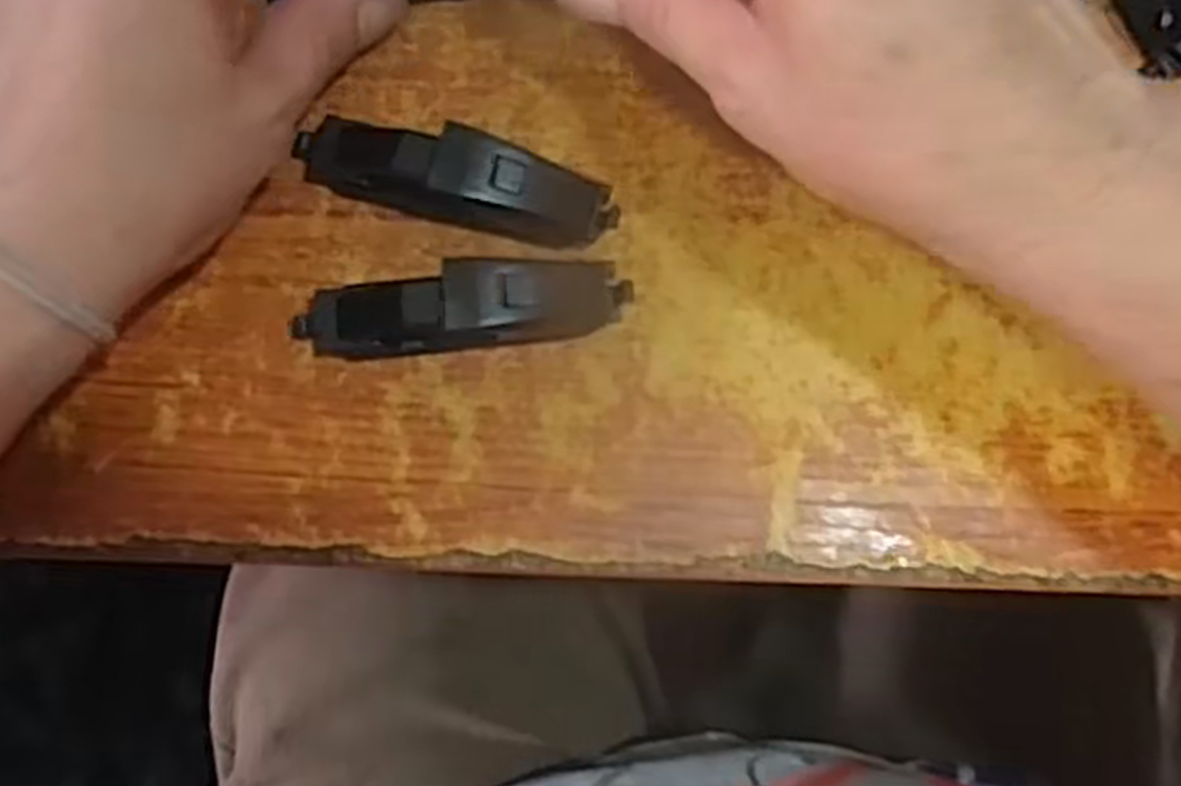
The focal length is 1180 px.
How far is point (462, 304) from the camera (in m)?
0.283
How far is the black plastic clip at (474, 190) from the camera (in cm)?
29.8
